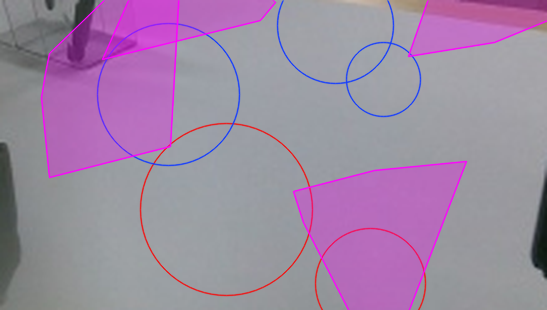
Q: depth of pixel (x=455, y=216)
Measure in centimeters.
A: 24.1
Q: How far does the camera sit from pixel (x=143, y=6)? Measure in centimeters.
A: 49.0
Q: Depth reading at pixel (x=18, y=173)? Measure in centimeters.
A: 27.9
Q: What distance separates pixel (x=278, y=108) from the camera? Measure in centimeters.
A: 32.4
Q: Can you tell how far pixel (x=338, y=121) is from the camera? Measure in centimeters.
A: 30.9
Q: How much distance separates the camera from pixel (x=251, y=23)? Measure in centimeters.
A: 43.7
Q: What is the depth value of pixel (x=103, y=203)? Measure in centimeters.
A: 25.6
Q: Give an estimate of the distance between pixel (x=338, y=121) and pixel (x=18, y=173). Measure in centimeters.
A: 17.6
